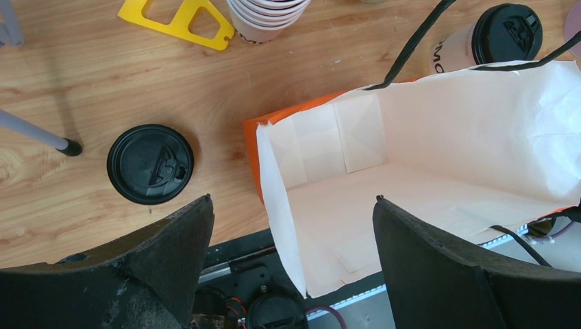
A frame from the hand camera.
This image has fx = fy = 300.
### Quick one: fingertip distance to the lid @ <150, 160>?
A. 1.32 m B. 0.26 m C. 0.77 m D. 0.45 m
B.

